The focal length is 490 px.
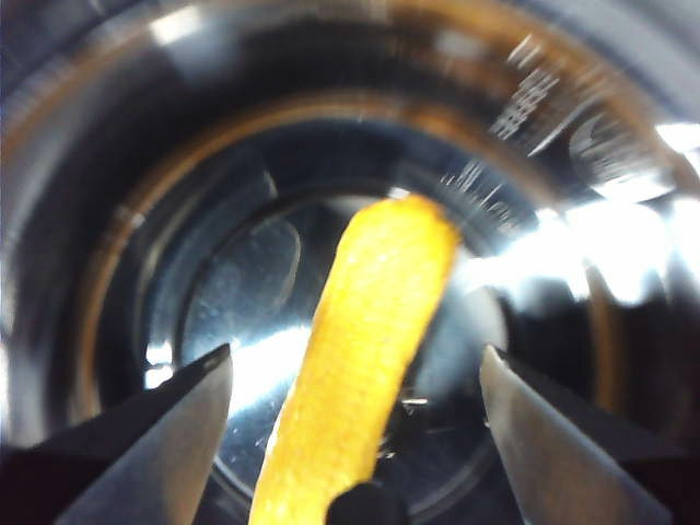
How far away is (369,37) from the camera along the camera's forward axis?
152 mm

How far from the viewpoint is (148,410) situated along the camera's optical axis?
0.093 m

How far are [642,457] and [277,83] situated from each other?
14.7cm

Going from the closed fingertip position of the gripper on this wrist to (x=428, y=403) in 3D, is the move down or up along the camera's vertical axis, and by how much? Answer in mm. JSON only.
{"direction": "down", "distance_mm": 33}

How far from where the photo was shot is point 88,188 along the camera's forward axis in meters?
0.158

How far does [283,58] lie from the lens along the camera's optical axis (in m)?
0.159

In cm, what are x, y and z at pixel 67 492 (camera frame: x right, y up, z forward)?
(-3.9, -3.1, 6.6)

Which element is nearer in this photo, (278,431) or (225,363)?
(225,363)

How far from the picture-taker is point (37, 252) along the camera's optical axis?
0.149m

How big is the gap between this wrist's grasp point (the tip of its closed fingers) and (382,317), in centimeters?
1.9

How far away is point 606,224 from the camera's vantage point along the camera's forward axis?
162mm

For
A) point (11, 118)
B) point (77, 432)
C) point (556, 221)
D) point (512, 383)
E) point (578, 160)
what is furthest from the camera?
point (556, 221)

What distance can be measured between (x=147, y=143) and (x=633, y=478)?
161 mm

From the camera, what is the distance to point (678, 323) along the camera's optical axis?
14.7cm

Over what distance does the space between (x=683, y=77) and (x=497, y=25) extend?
0.161 feet

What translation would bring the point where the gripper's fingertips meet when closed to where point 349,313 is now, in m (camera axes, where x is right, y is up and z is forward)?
(-0.003, 0.010, 0.015)

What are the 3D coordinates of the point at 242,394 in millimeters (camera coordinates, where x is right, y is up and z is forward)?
(-50, -57, 210)

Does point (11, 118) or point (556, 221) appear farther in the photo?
point (556, 221)

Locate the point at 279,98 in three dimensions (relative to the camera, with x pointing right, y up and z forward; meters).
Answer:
(-0.028, 0.057, 0.174)

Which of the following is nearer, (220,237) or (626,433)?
(626,433)

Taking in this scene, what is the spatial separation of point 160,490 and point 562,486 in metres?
0.075

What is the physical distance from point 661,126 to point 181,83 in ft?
0.463

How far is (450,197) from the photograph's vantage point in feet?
0.671

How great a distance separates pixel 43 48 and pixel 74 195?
0.140 feet

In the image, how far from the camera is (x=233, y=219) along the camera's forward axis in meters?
0.205

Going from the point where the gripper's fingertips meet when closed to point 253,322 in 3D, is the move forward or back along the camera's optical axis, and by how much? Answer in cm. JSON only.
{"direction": "forward", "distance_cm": 8.1}

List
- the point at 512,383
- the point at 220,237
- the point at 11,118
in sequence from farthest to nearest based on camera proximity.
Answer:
the point at 220,237 → the point at 11,118 → the point at 512,383
